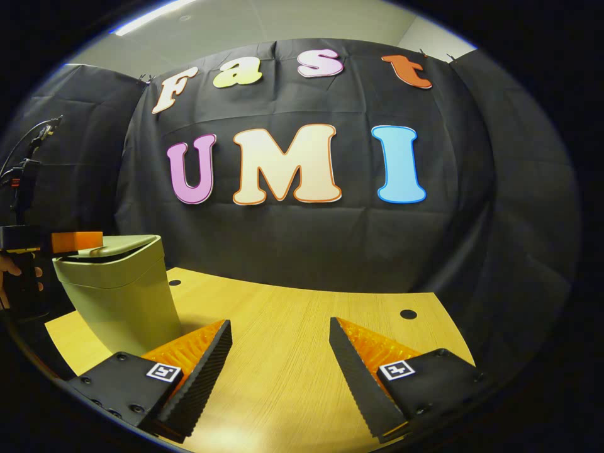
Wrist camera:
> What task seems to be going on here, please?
A second gripper on the left seems to be handling the lid of a pale green bin.
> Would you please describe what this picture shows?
A wide-angle view past two black and orange gripper fingers shows a light wooden table, a pale green bin on the left with another gripper at it, and colourful letters reading "Fast UMI" on a black curtain.
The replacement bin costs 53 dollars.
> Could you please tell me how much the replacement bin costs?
53 dollars
> Check whether the distance from the camera to the surface at (373, 212) exceeds 0.28m. Write 1 for yes and 0 for no.
1
> Q: distance between the surface at (139, 123) and the surface at (388, 275)? (in meters) Leave out the unit.
1.436
> Depth reading at the pale green garbage bin at (121, 302)? (in meters) Leave out the unit.
0.194
> Quick check: how far is the surface at (141, 139) from the pale green garbage bin at (121, 302)? (in meters) Leave out the unit.
0.995
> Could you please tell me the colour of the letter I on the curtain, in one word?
Blue
